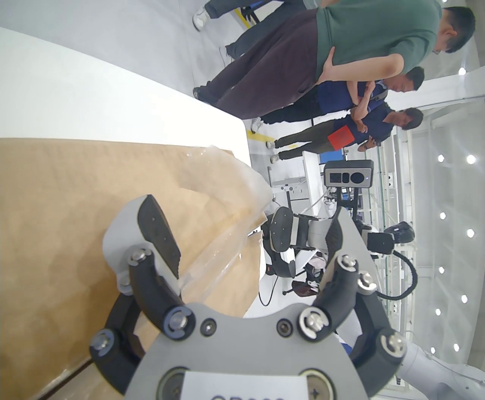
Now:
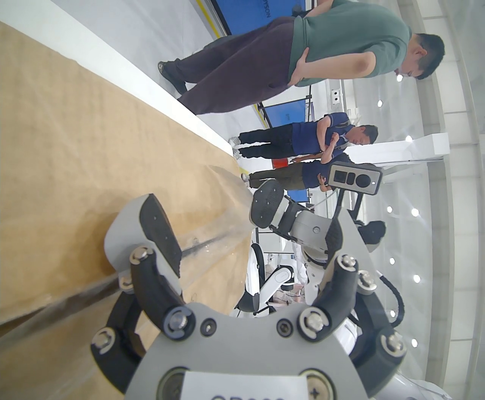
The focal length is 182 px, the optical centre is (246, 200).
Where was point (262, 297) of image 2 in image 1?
[298, 264]
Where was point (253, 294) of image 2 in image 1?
[288, 262]
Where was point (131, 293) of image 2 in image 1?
on the gripper
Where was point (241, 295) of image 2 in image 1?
[254, 296]
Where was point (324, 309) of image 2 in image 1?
on the gripper
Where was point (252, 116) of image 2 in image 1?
hidden
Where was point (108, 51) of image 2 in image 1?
[68, 54]
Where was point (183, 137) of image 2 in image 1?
[136, 158]
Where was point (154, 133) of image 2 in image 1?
[81, 175]
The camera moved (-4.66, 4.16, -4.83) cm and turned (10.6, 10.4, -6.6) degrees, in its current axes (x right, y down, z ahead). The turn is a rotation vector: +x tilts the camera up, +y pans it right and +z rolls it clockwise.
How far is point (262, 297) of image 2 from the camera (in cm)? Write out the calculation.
Match in image 1: (298, 264)
Lens distortion: small
Without the rotation = (298, 264) rotated by (-10.6, -10.4, 6.6) degrees = (257, 306)
Shift in y = 306 − 297 = 9 px, too small to triangulate
Estimated depth ≈ 195.3 cm
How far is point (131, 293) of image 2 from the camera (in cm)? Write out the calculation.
Match in image 1: it moves with the camera, so can't triangulate
Estimated depth ≈ 7.8 cm
